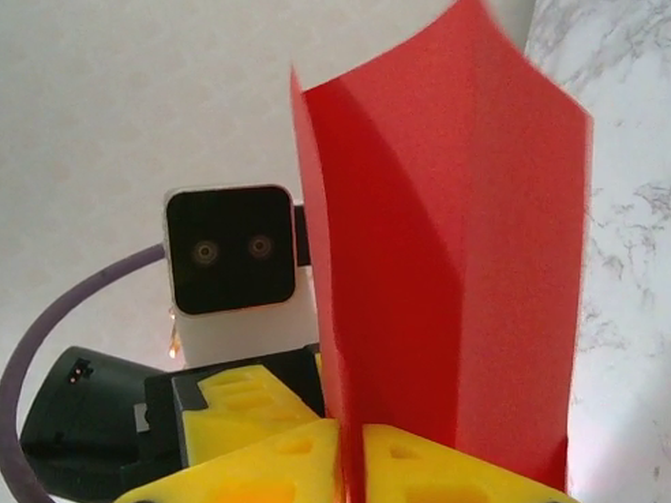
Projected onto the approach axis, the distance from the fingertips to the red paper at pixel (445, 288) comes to 2.8 centimetres.
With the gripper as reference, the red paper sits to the right.
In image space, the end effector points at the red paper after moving up.
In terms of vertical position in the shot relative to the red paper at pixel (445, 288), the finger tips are further down.
